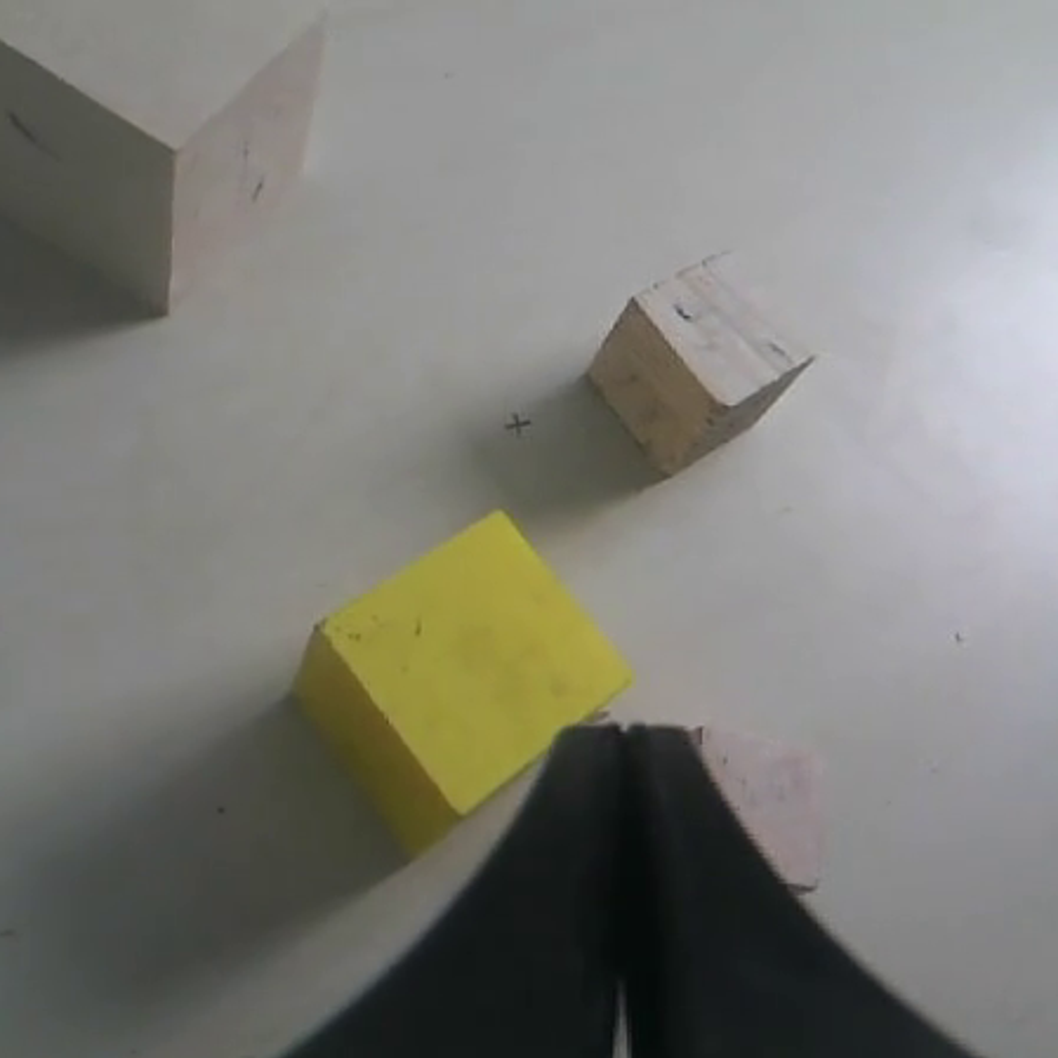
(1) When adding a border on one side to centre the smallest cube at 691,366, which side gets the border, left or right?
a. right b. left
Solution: a
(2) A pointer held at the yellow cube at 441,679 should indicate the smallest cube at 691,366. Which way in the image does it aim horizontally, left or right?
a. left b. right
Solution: b
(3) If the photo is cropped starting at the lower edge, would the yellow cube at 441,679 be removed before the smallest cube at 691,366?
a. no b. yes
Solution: b
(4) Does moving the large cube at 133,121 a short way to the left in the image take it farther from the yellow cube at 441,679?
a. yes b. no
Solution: a
